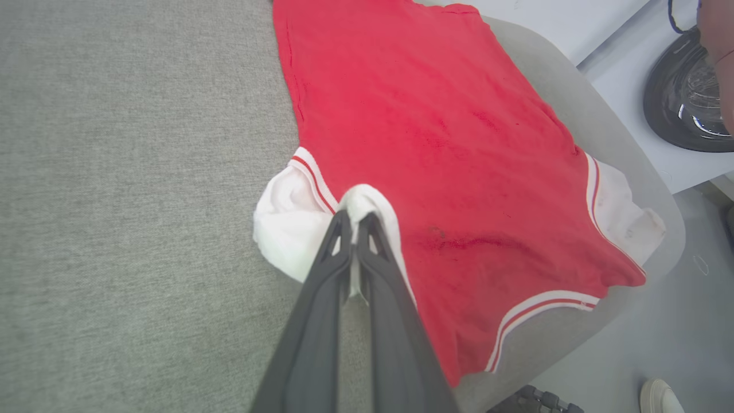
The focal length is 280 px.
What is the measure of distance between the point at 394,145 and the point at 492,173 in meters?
0.104

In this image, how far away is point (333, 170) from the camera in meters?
0.203

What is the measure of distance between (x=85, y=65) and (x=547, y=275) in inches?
14.67

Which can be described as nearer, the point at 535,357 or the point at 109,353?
the point at 109,353

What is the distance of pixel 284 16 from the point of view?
0.269 m

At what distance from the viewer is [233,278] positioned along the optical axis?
0.157 metres

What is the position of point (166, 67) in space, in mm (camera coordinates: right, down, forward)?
(-142, -93, 196)

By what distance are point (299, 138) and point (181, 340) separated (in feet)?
0.467

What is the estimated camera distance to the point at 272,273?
166mm

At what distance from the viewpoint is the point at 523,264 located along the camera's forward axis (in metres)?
0.227

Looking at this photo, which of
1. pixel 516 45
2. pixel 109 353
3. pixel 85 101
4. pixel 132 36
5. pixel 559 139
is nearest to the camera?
pixel 109 353

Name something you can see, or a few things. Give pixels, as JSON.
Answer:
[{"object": "shoe", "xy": [659, 397]}]

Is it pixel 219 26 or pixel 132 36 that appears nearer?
pixel 132 36

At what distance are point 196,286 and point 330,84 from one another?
184 mm

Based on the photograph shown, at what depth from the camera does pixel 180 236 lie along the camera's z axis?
0.508ft

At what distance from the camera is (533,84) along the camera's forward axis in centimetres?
39.1

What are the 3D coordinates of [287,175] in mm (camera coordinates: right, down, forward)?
(-50, -15, 182)

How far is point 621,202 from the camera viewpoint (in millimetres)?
298
